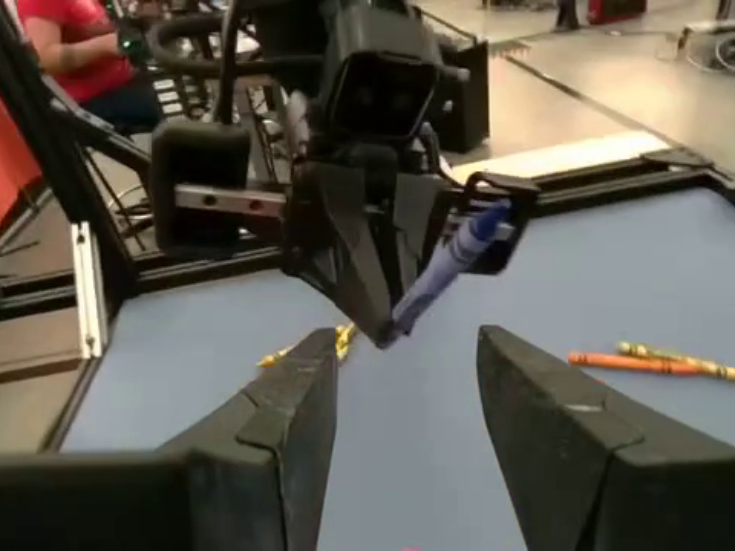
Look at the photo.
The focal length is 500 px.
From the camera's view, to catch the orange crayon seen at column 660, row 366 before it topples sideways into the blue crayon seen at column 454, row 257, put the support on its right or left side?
left
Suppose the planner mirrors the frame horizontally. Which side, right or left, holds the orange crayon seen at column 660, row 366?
left
